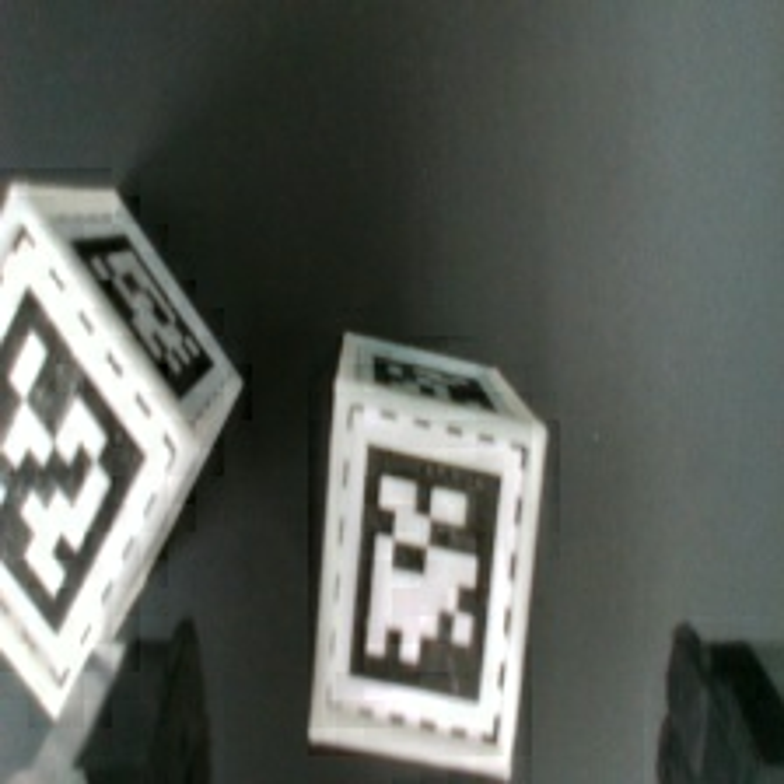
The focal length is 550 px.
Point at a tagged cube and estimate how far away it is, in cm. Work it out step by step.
Pixel: (435, 463)
Edge pixels: (323, 546), (529, 566)
Size in the image = sqrt((529 - 323)^2 + (566 - 546)^2) = 207 px
Physical size: about 3.0 cm
Depth = focal length * physical size / size in the image = 550 * 3.0 / 207 = 8.0 cm
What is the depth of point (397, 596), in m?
0.080
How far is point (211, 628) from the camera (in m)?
0.110
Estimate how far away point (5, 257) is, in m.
0.072
